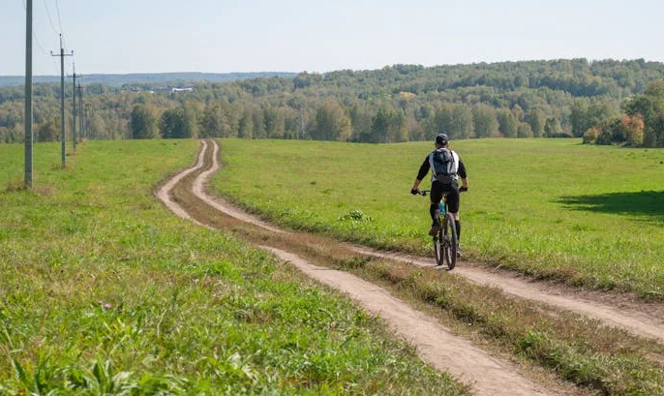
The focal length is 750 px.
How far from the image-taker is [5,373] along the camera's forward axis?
588cm

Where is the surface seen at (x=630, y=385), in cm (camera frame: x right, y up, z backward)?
(316, -199, -796)

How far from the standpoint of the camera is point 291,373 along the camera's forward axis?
703 cm

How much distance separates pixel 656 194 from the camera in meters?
50.3

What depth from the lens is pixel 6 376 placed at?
19.1ft

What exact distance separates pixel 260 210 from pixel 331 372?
85.7ft

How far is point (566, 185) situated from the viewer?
197 ft

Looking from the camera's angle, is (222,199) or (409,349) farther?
(222,199)

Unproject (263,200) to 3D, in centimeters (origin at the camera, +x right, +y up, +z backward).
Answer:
(-330, -14, -3657)

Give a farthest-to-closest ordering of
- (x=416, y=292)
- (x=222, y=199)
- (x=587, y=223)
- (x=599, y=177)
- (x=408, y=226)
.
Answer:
(x=599, y=177), (x=222, y=199), (x=587, y=223), (x=408, y=226), (x=416, y=292)

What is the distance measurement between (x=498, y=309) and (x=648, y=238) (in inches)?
515

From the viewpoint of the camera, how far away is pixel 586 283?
549 inches

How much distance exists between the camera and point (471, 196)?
49.7 m

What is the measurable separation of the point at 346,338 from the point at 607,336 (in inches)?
143

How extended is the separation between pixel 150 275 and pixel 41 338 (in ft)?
15.2

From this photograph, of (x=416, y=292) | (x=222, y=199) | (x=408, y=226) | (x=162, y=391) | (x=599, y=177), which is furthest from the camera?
(x=599, y=177)

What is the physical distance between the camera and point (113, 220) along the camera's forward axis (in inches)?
932

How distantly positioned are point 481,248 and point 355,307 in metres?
7.52

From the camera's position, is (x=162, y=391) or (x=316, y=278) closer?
(x=162, y=391)

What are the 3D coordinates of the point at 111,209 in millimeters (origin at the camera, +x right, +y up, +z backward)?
(-8915, -469, -30764)

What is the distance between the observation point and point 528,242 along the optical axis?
19094mm

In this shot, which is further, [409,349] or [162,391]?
[409,349]

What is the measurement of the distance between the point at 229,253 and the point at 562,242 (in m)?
8.51
